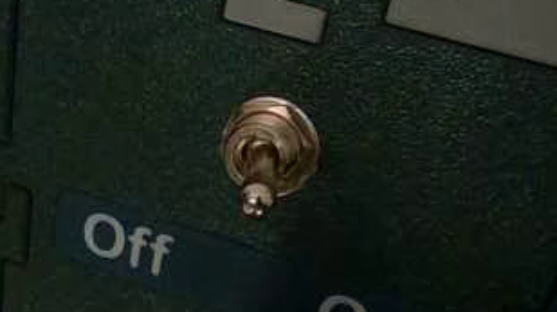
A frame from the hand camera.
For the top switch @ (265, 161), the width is 1.6 centimeters.
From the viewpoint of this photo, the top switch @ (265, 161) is 12.5 centimeters away.
